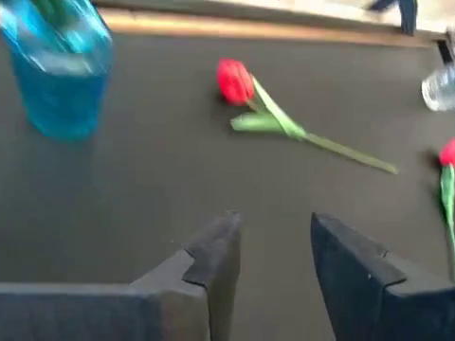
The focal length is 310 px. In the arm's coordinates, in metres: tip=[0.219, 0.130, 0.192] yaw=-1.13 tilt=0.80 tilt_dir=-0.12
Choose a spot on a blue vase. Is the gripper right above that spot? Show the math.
Blue vase: pixel (58, 70)
Going straight down, the gripper lands at: (156, 253)
Offset right in the picture ≈ -0.088 m
Offset up in the picture ≈ 0.094 m
Picture right, in the arm's axes = (cos(yaw), sin(yaw)) = (cos(-1.13), sin(-1.13)) = (0.427, -0.904)
Picture up, in the arm's axes = (-sin(yaw), cos(yaw)) = (0.904, 0.427)
Move = offset right × picture right + offset up × picture up = -0.088 × (0.427, -0.904) + 0.094 × (0.904, 0.427) = (0.047, 0.120) m
Goal = tip + move = (0.219, 0.130) + (0.047, 0.120) = (0.266, 0.250) m
Length of the move = √(0.047² + 0.120²) = 0.129 m
Lined up (within 0.02 m)? 0.129 ≥ 0.02, so no
